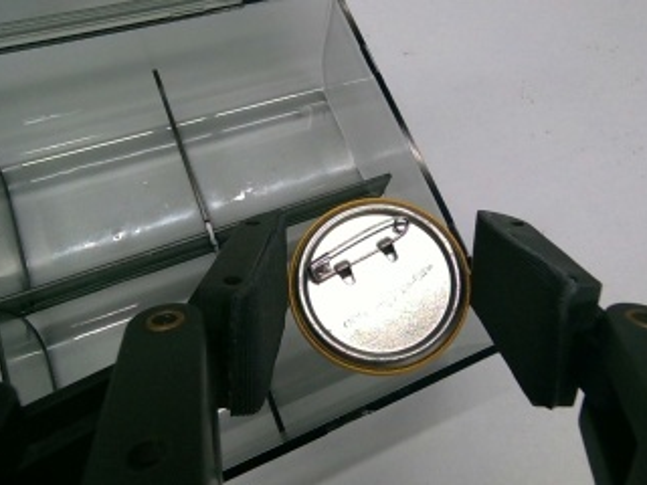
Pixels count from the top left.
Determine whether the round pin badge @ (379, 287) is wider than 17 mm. Yes
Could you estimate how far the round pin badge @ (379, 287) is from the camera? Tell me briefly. Seen from the camera, the round pin badge @ (379, 287) lies at a depth of 0.10 m.
